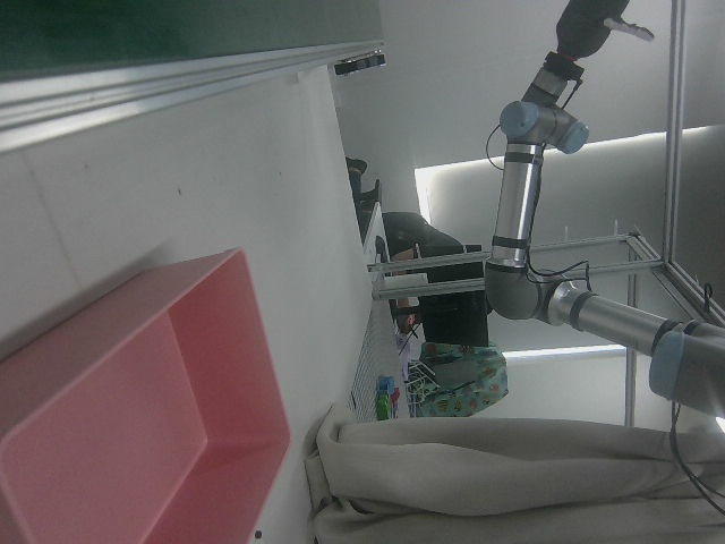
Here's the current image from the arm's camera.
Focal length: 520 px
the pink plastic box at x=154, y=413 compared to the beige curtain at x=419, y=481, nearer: The pink plastic box.
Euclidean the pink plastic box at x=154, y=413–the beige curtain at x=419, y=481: 516 mm.
